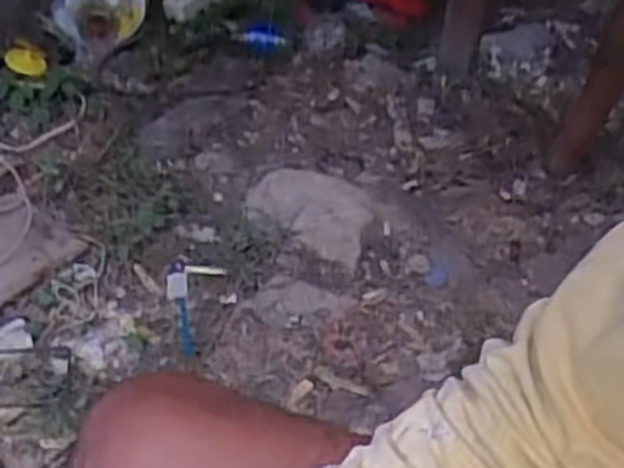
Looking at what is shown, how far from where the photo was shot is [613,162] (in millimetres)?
1529

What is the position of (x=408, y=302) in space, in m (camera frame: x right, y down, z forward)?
(0.132, 0.095, 1.220)

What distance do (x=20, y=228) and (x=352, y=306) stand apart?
1.621 ft

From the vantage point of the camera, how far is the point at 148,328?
44.82 inches

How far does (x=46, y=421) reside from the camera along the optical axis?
101.5 centimetres

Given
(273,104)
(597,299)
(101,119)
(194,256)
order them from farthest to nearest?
(273,104), (101,119), (194,256), (597,299)

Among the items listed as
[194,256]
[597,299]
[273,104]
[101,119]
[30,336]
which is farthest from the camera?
[273,104]

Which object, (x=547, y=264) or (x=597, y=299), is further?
(x=547, y=264)

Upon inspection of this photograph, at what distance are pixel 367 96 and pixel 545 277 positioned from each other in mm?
544

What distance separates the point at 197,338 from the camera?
1127 mm

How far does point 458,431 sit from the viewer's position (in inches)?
13.23

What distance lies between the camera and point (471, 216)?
4.475 ft

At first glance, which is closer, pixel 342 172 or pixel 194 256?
pixel 194 256

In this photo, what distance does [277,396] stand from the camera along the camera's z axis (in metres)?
1.07

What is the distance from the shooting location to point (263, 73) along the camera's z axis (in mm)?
1632

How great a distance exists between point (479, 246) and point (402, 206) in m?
0.15

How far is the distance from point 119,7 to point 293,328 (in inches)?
32.08

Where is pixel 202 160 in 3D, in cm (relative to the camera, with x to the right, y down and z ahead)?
(-17.6, -11.9, 140.4)

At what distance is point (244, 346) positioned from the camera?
1125 millimetres

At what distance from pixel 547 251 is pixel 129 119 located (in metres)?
0.69

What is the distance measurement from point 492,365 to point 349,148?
1178 millimetres

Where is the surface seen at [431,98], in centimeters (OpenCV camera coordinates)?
(22.3, -25.6, 168.0)
